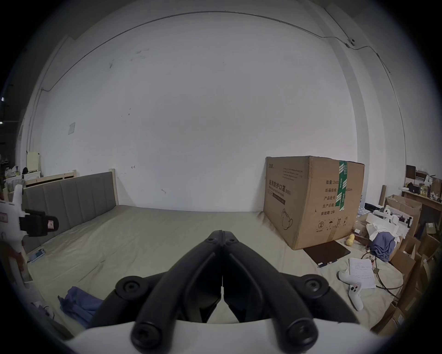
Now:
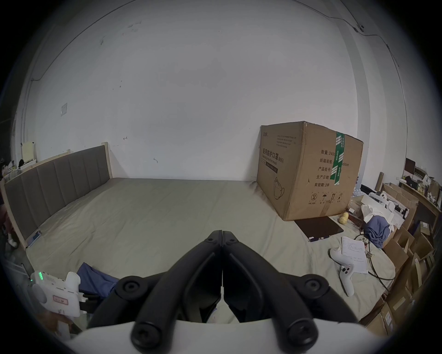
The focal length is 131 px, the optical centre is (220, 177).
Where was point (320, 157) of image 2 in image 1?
[326, 187]
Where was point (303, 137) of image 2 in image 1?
[309, 171]
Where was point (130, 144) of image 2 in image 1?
[138, 173]
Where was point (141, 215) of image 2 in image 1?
[152, 248]
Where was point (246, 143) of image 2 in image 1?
[252, 175]
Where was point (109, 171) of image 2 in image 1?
[116, 198]
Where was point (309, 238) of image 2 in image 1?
[318, 264]
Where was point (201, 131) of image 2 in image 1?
[209, 164]
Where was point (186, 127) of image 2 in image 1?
[194, 160]
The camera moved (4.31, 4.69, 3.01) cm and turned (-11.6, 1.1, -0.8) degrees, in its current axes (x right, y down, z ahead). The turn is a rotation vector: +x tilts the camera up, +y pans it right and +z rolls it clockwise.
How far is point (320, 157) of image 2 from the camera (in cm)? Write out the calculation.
Match in image 1: (326, 187)
Lens distortion: too large to triangulate
Estimated depth ≈ 49.8 cm
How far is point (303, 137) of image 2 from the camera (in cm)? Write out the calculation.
Match in image 1: (309, 171)
Lens distortion: too large to triangulate
Estimated depth ≈ 47.7 cm
